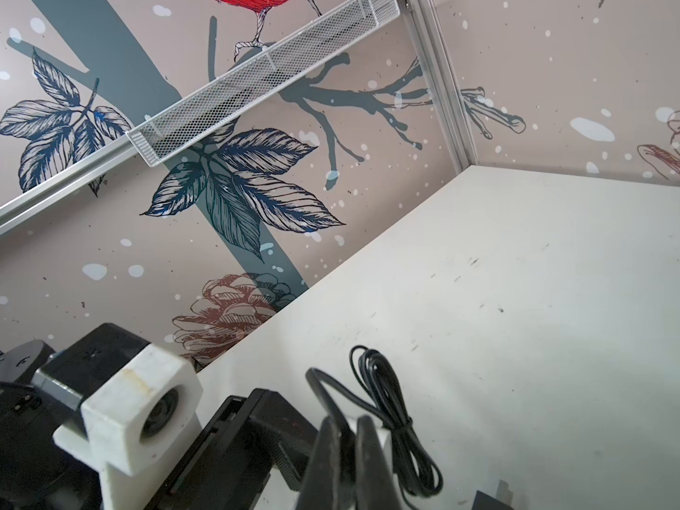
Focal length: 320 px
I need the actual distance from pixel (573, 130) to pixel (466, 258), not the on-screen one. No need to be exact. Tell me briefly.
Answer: Roughly 27 cm.
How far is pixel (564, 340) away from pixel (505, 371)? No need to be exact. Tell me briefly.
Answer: About 6 cm apart.
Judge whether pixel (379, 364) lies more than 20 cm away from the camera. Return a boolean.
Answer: false
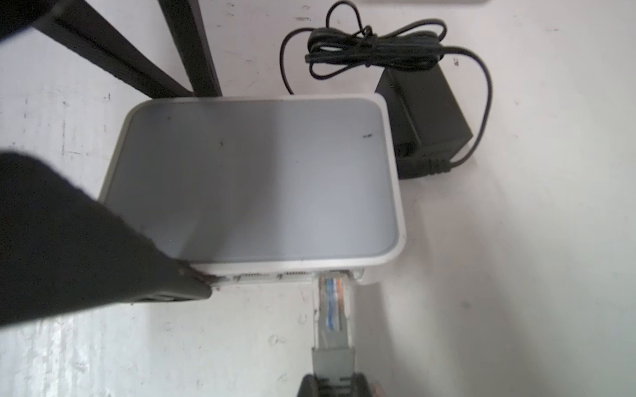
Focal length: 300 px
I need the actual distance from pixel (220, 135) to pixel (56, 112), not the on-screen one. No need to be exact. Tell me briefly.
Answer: Roughly 10 cm.
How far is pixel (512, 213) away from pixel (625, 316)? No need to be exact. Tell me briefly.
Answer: About 8 cm apart.
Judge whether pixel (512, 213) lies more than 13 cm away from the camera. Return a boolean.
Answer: true
